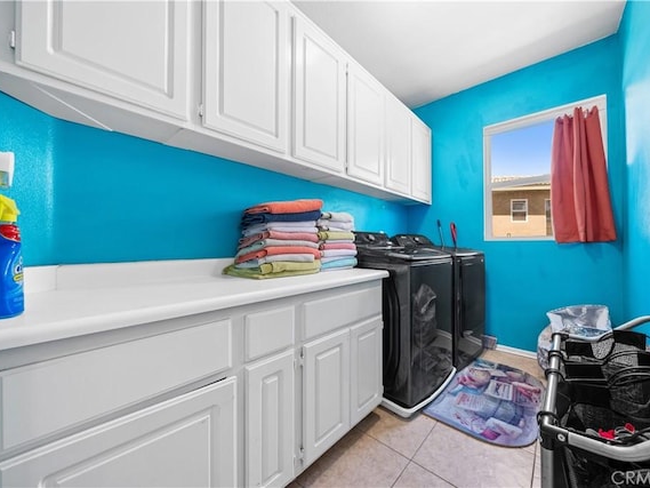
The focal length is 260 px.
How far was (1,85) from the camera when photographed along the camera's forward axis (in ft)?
2.48

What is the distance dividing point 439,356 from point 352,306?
2.82 feet

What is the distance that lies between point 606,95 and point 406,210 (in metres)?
1.76

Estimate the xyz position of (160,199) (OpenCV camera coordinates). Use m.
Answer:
(-0.74, -0.20, 1.18)

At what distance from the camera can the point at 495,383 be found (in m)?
1.77

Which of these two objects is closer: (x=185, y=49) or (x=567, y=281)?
(x=185, y=49)

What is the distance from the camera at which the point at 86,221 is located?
100cm

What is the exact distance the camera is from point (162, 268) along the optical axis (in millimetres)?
1164

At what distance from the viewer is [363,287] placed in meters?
1.32

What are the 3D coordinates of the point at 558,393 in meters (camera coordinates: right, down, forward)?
(0.55, 0.35, 0.59)

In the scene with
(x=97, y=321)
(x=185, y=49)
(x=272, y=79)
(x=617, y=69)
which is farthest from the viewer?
(x=617, y=69)

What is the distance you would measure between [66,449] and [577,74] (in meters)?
3.41

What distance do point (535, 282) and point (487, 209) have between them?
76 centimetres

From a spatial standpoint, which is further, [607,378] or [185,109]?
[185,109]

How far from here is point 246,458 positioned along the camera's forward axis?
0.85 meters

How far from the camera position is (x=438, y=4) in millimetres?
1591

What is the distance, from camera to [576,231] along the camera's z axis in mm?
1948

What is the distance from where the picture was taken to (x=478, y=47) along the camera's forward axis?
1.96 meters

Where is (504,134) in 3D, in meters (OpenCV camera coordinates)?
(1.69, -1.03, 2.37)

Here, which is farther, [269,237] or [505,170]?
[505,170]

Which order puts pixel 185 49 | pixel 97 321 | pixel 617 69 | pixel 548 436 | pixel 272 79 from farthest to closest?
1. pixel 617 69
2. pixel 272 79
3. pixel 185 49
4. pixel 97 321
5. pixel 548 436

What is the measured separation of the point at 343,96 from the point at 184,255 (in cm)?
133

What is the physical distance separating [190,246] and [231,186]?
0.39 meters
